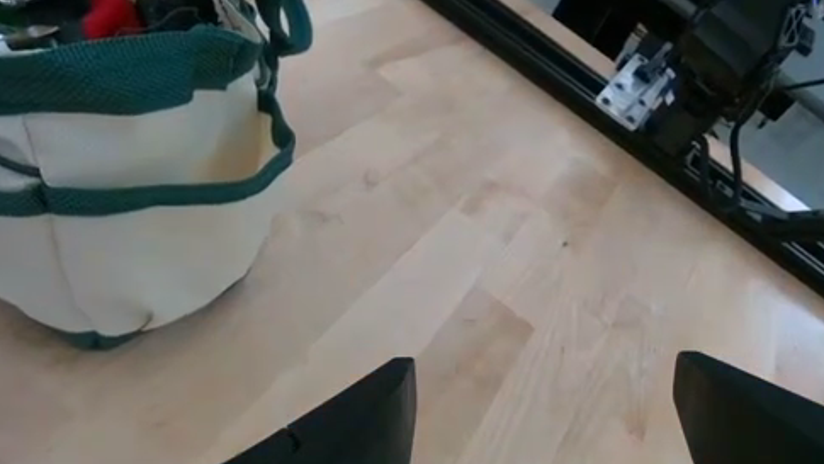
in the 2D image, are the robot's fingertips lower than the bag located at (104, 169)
yep

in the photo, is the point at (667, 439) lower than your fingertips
yep

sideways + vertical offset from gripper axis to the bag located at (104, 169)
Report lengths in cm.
left 12.2 centimeters and up 3.1 centimeters

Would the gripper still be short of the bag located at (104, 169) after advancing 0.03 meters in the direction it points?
yep

